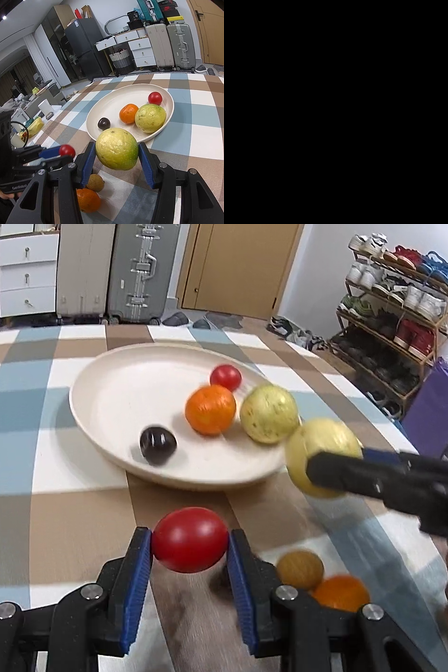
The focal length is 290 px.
Do you think the brown longan at (300, 568) or the small tomato at (226, 377) is closer to the camera? brown longan
Let me know whether the cream plate at (112, 400) is farther from the camera than 40 centimeters. (Y/N) N
When you look at this photo, can you tell me which of the two, the red tomato at (191, 539) or the shoe rack at (397, 320), is positioned farther away from the camera that took it? shoe rack
how far away is the orange at (340, 593) from the camera in this shot
Measure in cm. No need to be exact. 12
What's the distance from my viewpoint to the dark plum at (158, 445), in cm? No need to be exact. 19
